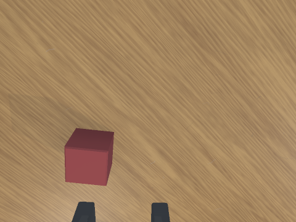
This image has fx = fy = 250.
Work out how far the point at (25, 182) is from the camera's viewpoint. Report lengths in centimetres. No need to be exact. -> approximately 30cm
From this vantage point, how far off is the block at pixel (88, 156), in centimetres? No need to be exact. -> approximately 24cm
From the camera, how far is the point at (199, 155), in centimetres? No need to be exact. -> approximately 29cm
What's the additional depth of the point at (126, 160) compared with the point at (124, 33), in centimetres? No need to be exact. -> approximately 5cm
